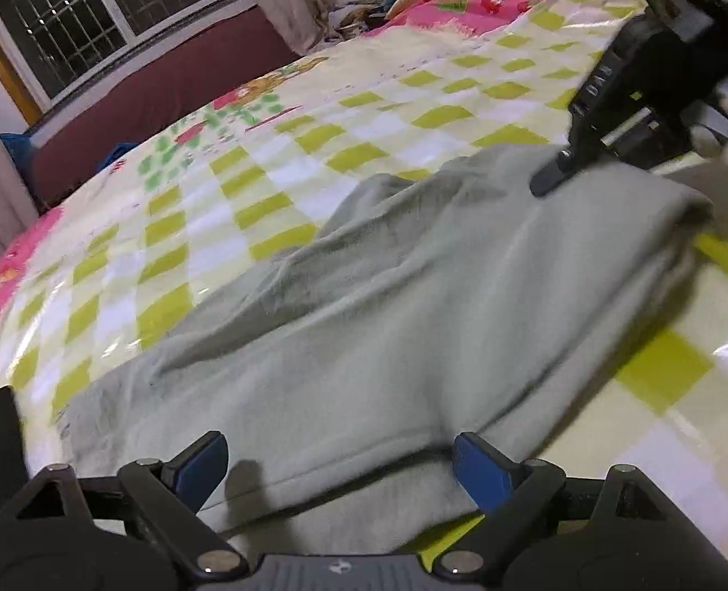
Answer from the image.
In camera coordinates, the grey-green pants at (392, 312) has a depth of 199 mm.
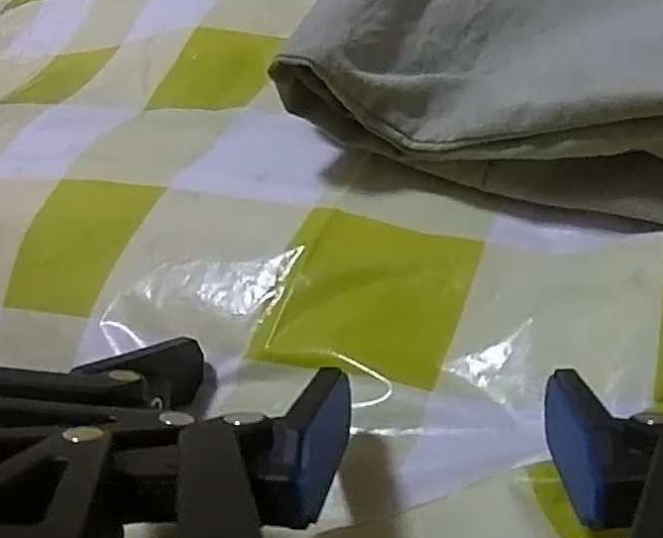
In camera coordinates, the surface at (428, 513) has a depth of 160 mm.
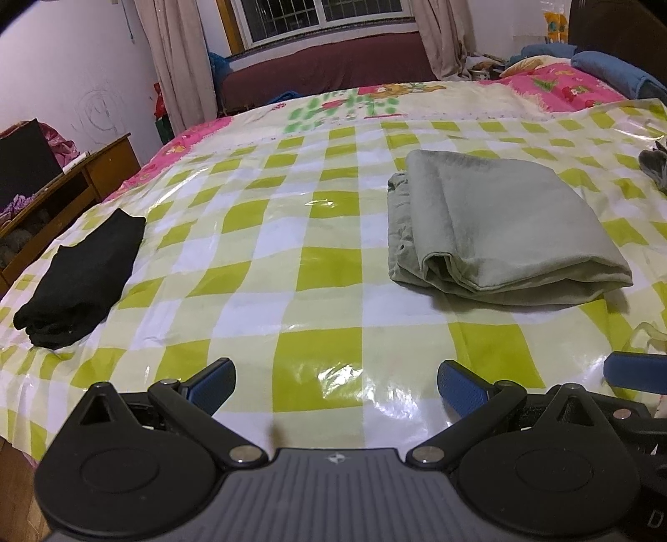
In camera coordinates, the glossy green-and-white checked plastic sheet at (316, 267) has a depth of 268 mm.
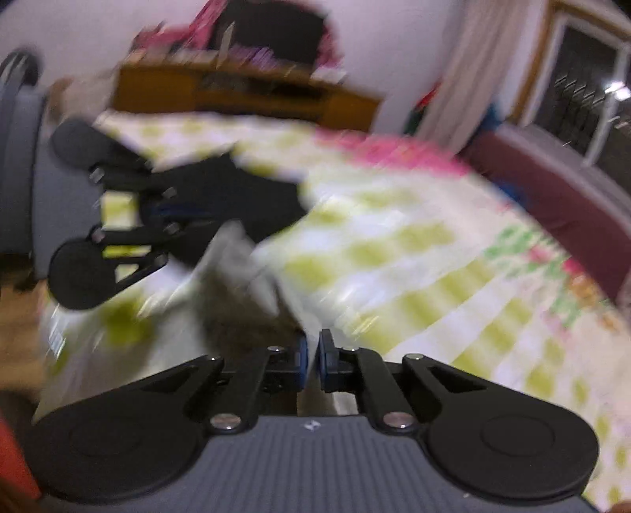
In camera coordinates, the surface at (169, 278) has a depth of 291 mm.
